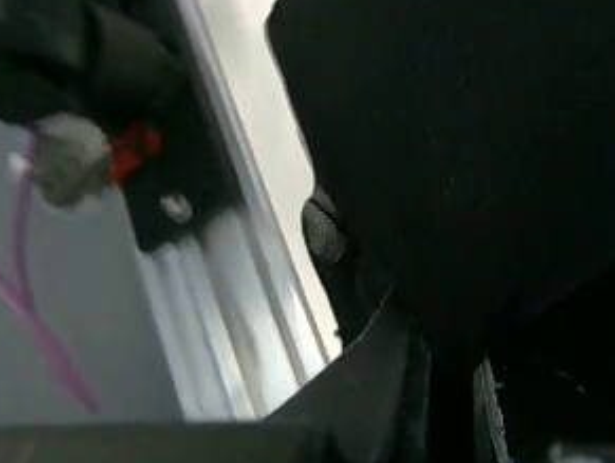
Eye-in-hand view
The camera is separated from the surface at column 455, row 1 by 111 mm.
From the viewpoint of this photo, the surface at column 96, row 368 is 511 mm away.
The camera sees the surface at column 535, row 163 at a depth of 104 mm.
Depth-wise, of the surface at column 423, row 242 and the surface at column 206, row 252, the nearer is the surface at column 423, row 242.
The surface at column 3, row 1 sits 379 mm from the camera.
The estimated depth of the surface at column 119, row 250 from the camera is 511 mm.
